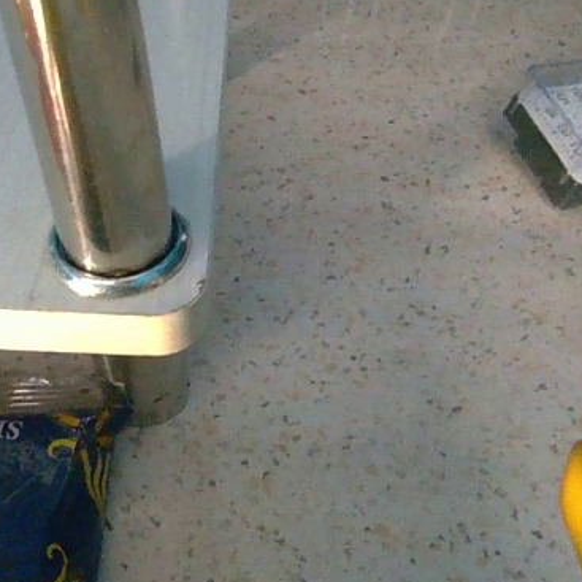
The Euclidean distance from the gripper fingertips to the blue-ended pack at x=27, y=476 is 8.4 centimeters.
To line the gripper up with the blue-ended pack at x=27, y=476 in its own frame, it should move 5.5 centimeters left and 4.7 centimeters down.
